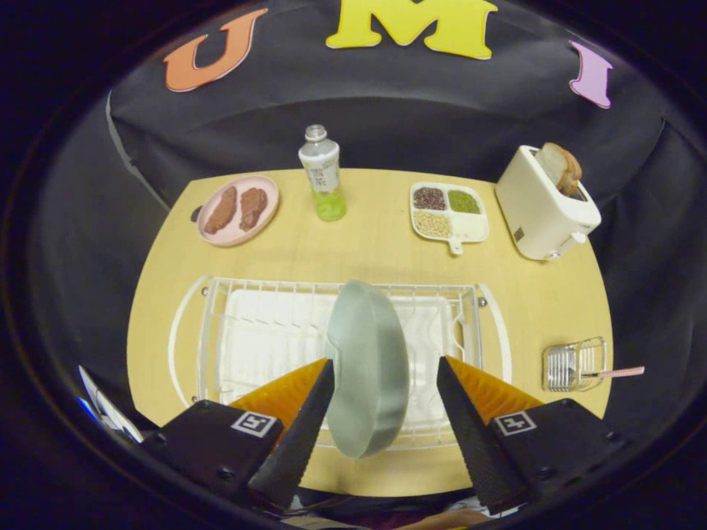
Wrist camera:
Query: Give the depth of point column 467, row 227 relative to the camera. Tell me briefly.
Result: Estimated at 433 mm.
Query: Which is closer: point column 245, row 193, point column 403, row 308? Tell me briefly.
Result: That's point column 403, row 308.
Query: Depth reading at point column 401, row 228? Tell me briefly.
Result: Around 450 mm.
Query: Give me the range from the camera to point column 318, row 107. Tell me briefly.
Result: 443 mm from the camera.
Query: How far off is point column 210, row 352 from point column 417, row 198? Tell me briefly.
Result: ~537 mm
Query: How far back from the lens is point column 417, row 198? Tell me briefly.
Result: I'd say 476 mm.
